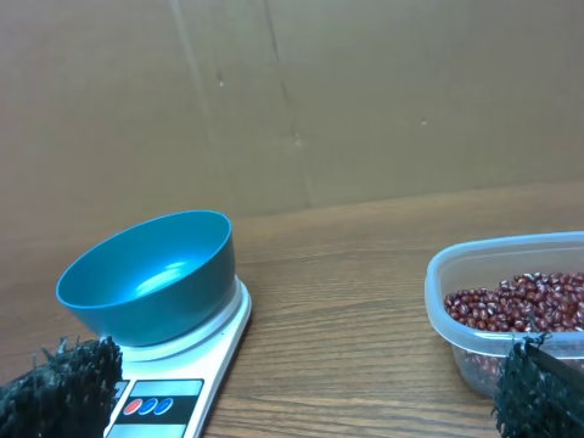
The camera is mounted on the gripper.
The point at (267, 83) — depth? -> 590 millimetres
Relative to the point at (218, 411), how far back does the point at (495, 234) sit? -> 128 millimetres
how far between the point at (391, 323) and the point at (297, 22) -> 417 millimetres
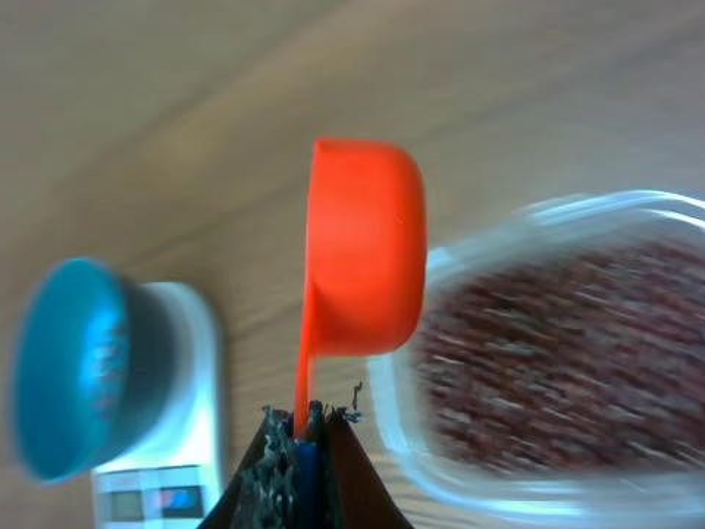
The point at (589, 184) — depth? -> 271 millimetres
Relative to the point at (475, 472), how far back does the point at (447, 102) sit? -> 109 millimetres
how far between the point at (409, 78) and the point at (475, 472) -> 268 millimetres
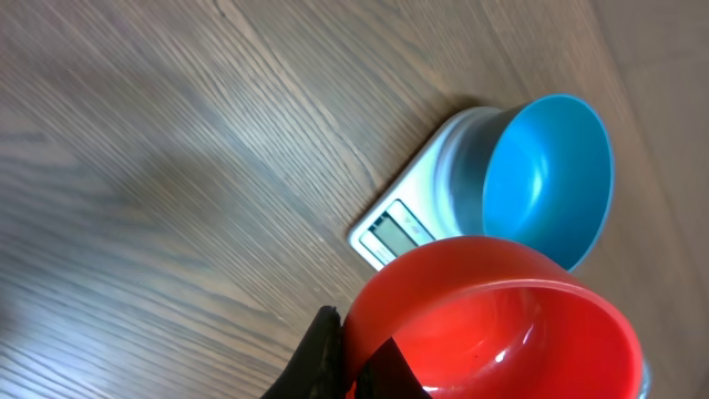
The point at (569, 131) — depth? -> 342 millimetres
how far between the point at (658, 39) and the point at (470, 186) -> 364 millimetres
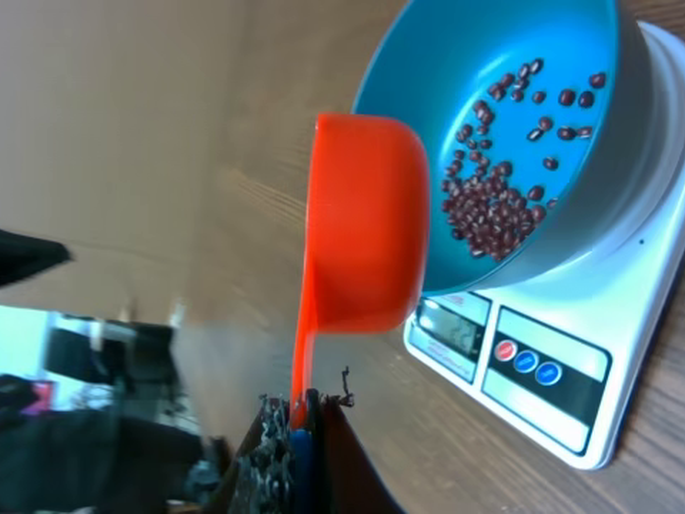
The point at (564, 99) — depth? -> 236 millimetres
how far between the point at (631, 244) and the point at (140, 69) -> 861 millimetres
